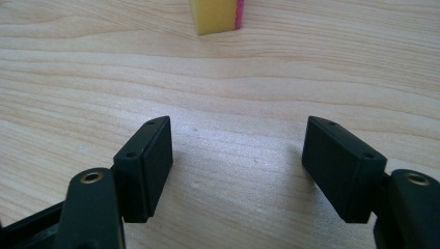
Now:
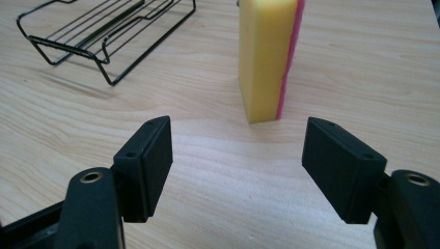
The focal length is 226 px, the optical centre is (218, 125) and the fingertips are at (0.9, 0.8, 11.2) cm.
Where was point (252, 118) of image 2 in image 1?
[202, 31]
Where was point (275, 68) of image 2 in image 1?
out of view
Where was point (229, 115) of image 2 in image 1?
[170, 26]
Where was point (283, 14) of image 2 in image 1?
out of view
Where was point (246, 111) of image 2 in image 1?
[194, 21]
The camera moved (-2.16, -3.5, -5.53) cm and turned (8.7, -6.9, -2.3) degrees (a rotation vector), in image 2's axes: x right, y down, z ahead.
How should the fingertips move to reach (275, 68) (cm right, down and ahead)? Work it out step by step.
Same point in image 1: out of view, so can't triangulate
Depth by eye ~ 16.2 cm
Right of the camera = (x - centre x) * depth / focal length = (275 - 218) * 16.2 / 226 = 4.1 cm
Down from the camera = (y - centre y) * depth / focal length = (68 - 125) * 16.2 / 226 = -4.1 cm
From the fingertips = (right, down, depth) - fingertips = (4.1, -4.1, 16.2) - (0.9, 0.8, 11.2) = (3.2, -4.9, 5.0) cm
Would closing now pinch that exact spot? no
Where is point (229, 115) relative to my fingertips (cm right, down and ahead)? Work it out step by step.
Same point in image 1: (170, 26)
Lens distortion: small
Without the rotation = (170, 26) rotated by (-8.7, 6.9, 2.3) degrees = (203, 65)
Shift in y = 65 - 115 = -50 px
Pixels from centre = 65 - 125 = -60 px
Depth = (focal length * move down - pixels from centre * move ahead) / shift = (226 * (-3.5) - (-60) * (-5.53)) / (-50) = (-791 - 331.8) / (-50) = -1122.8 / (-50) = 22.5 cm
Right of the camera = (x - centre x) * depth / focal length = (229 - 218) * 22.5 / 226 = 1.1 cm
Down from the camera = (y - centre y) * depth / focal length = (115 - 125) * 22.5 / 226 = -1.0 cm
From the fingertips = (right, down, depth) - fingertips = (1.1, -1.0, 22.5) - (0.9, 0.8, 11.2) = (0.2, -1.8, 11.3) cm
Would closing now pinch that exact spot? no
